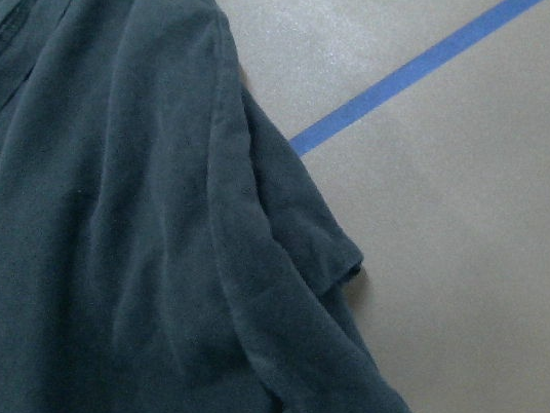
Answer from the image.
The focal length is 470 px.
<question>At what distance from the camera does the point at 474,274 appear?</question>
<answer>Looks like 0.184 metres.</answer>
<question>From the point at 51,277, how far is the point at 475,400?</question>
<answer>About 0.177 metres, straight-line.</answer>
<question>Is the distance from the camera to the point at 200,118 smaller than the distance from the camera to the point at 475,400?</question>
<answer>No.</answer>
<question>Compute the depth of the point at 166,365 in camera coordinates.</question>
<answer>The point at 166,365 sits about 0.185 metres away.</answer>
<question>Straight-line distance, the point at 166,365 to the point at 227,27?</question>
<answer>~0.146 metres</answer>
<question>What's the camera's distance to the point at 227,27?</question>
<answer>About 0.213 metres from the camera.</answer>
<question>Measure the point at 200,118 to the point at 474,274, straight line.</question>
<answer>It comes to 0.128 metres.</answer>
